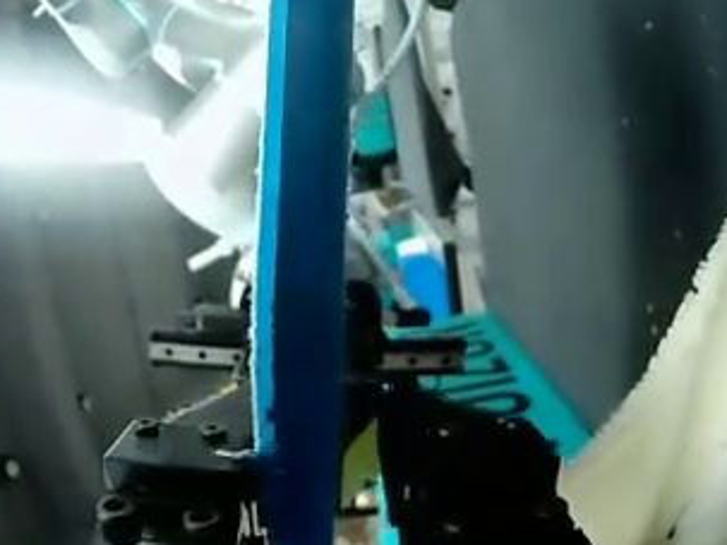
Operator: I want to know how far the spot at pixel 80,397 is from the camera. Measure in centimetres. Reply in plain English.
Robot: The camera sees the spot at pixel 80,397 at a depth of 324.3 centimetres.
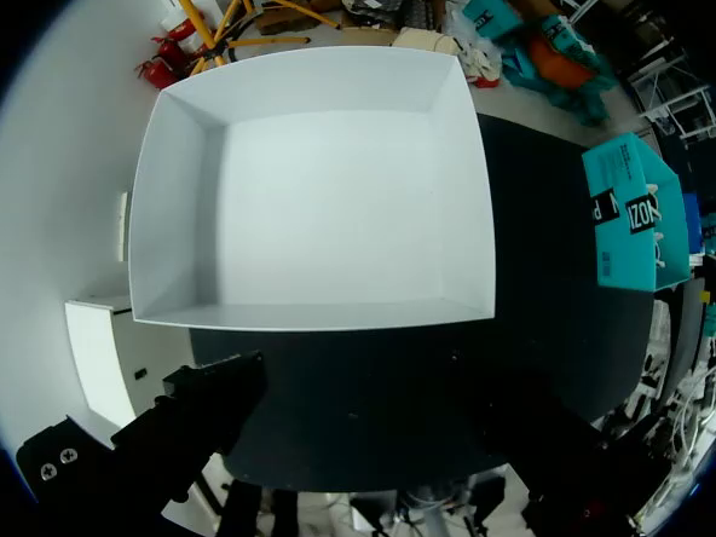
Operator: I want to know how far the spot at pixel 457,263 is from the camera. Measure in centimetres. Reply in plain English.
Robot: The camera sees the spot at pixel 457,263 at a depth of 28.6 centimetres.
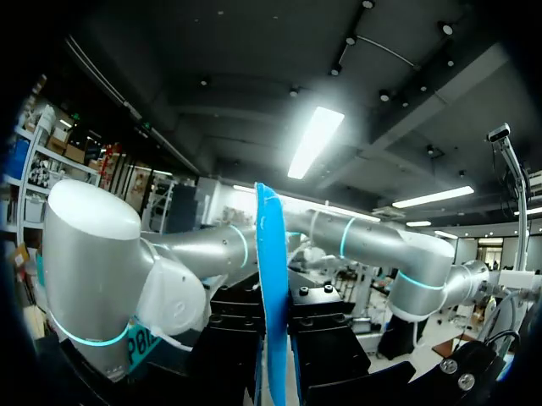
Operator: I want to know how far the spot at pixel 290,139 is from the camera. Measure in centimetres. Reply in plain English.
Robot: The camera sees the spot at pixel 290,139 at a depth of 274.7 centimetres.
